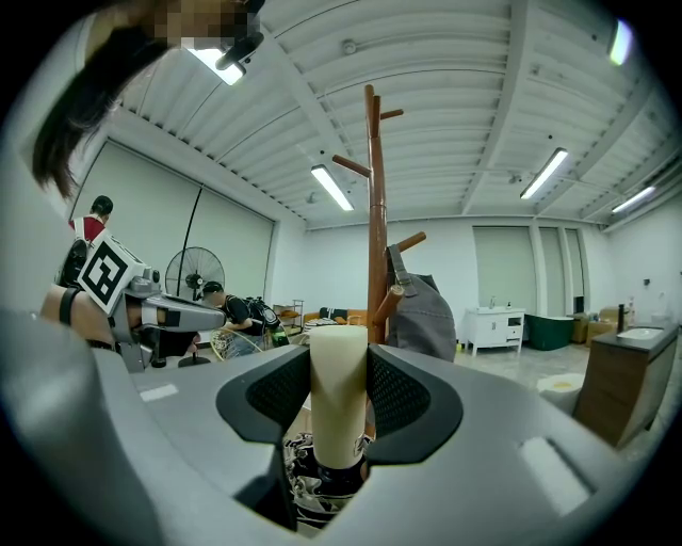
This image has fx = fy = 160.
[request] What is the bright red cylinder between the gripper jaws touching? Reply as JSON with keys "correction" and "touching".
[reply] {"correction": "the cylinder is cream, not red", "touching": "the black gripper jaws"}
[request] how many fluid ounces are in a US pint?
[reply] A US pint is 16 US fluid ounces.
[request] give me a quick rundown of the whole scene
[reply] Wide fisheye view of a bright room with white walls and a white ceiling with strip lights. A gripper holds a cream cylinder in front of a wooden coat stand, and another device with a black and white marker is on the left. People and a large fan are in the background on the left, with cabinets on the right.
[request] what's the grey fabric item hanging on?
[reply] the brown wooden coat stand
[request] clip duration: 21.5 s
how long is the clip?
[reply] 21.5 s
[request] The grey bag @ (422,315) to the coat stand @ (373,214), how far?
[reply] ~0.19 m
